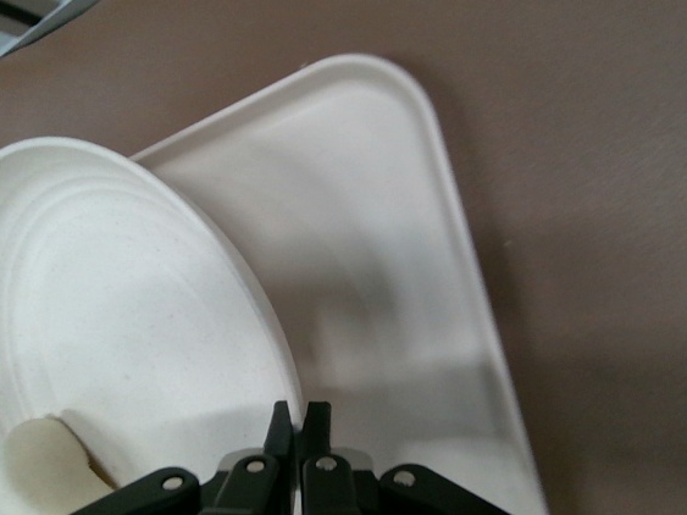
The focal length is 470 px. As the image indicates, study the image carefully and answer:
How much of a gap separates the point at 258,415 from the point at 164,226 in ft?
0.251

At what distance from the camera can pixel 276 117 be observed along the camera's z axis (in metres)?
0.177

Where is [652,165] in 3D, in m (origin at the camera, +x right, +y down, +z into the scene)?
(0.086, -0.026, 0.133)

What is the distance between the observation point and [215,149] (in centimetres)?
19.0

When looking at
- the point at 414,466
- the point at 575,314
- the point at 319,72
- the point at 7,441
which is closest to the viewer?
the point at 414,466

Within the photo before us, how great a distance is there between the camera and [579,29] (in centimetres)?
13.8

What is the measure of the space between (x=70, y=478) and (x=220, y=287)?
11.1 centimetres

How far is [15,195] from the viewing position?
0.181 meters

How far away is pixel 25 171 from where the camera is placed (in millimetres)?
173

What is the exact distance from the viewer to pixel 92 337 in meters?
0.197

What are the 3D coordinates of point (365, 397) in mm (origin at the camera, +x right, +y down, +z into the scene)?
(8, 50, 170)

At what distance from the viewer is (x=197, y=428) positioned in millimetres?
182

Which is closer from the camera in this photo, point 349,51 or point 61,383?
point 349,51

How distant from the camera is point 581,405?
0.471ft

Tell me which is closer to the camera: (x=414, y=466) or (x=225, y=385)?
(x=414, y=466)

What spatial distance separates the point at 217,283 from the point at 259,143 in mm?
57

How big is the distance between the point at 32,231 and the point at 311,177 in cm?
12.1

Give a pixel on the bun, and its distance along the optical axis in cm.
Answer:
(32, 480), 18.5 cm
